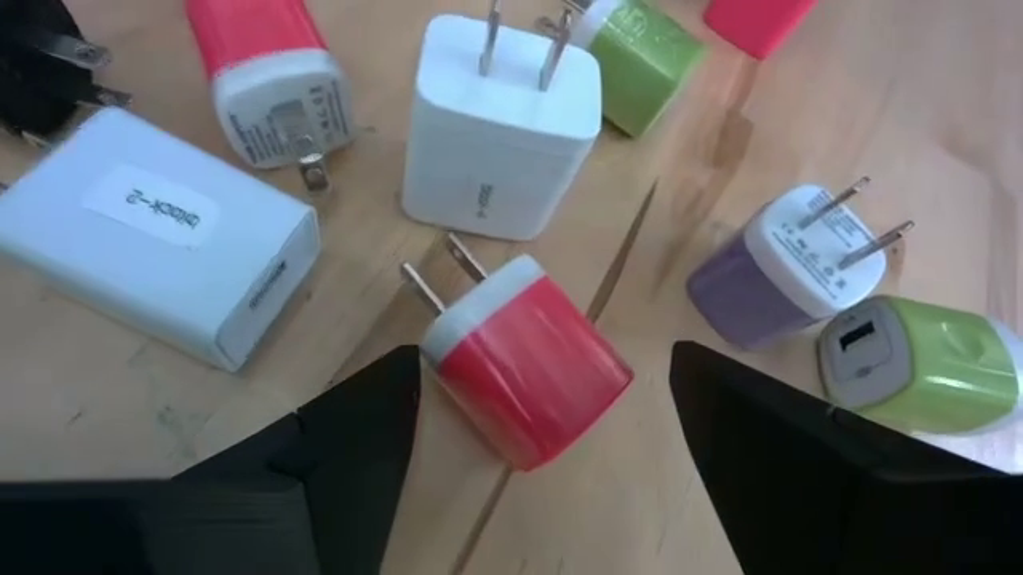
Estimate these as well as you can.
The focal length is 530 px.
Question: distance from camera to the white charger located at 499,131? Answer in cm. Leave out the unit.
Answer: 10.8

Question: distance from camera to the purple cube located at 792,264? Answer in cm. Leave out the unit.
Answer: 11.8

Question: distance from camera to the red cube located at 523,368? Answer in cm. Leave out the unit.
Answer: 10.1

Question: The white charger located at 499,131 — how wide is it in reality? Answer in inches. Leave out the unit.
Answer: 1.5

